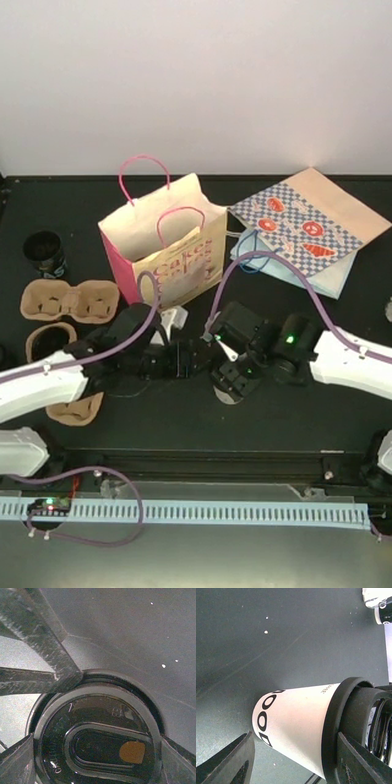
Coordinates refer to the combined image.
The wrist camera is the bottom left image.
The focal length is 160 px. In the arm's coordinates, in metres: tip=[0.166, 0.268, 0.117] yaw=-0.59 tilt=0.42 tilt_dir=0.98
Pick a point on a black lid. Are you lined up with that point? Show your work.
Black lid: pixel (96, 747)
Spot straight below the gripper: (94, 742)
Error right in the image ≈ 0.001 m
Error up in the image ≈ -0.001 m
Image right, in the arm's axes = (cos(yaw), sin(yaw)) = (cos(-0.59), sin(-0.59)) = (0.831, -0.556)
Image up, in the arm's axes = (-sin(yaw), cos(yaw)) = (0.556, 0.831)
Move = error right * image right + error up * image up = 0.001 * (0.831, -0.556) + (-0.001) * (0.556, 0.831) = (0.000, -0.001) m
Target = tip + move = (0.166, 0.268) + (0.000, -0.001) = (0.166, 0.267) m
Distance to move = sqrt(0.000^2 + (-0.001)^2) = 0.001 m
Lined up (within 0.02 m)? 0.001 < 0.02, so yes
